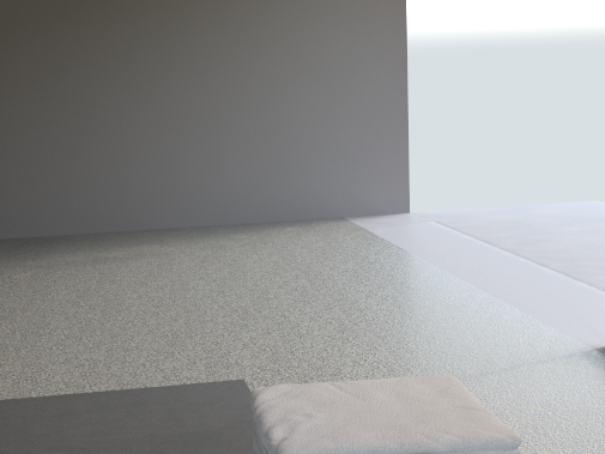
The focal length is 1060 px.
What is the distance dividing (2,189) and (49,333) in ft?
9.21

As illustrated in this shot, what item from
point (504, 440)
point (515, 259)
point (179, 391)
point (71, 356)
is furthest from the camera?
point (515, 259)

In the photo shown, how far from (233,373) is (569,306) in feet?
5.52

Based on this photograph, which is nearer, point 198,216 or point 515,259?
point 515,259

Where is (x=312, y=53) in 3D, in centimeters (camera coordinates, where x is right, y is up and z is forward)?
(6, 120, 736)

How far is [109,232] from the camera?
720 centimetres

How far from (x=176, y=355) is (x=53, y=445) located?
1.00 meters

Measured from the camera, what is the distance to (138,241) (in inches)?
268

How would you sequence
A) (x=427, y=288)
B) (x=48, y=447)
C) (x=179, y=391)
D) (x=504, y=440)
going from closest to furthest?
(x=504, y=440) < (x=48, y=447) < (x=179, y=391) < (x=427, y=288)

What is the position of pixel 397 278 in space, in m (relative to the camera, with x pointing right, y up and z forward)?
(0.47, -0.26, 5.42)

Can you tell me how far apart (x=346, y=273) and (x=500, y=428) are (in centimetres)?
420

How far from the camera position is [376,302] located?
193 inches

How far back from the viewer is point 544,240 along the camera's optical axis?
6.40m

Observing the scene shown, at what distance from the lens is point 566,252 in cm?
600

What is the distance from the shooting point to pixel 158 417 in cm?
338

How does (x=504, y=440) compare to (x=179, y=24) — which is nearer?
(x=504, y=440)

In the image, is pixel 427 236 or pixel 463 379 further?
pixel 427 236

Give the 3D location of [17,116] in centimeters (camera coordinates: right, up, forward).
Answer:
(-190, 74, 698)

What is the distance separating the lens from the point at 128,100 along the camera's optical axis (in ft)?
23.4

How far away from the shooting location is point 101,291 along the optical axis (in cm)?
530

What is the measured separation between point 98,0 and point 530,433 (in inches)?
189

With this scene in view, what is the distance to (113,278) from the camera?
563cm

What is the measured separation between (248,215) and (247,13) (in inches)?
54.4
